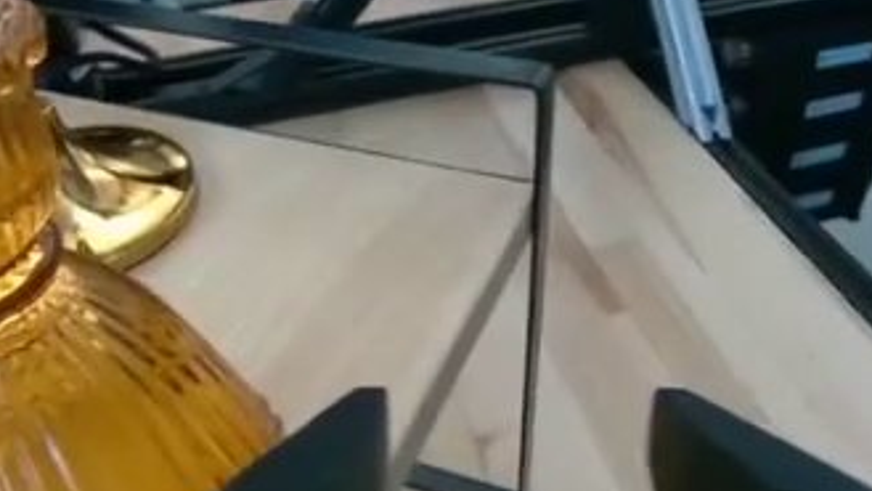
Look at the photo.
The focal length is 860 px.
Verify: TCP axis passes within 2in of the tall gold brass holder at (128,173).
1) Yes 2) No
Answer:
2
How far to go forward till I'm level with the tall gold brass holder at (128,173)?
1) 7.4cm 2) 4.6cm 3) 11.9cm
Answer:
3
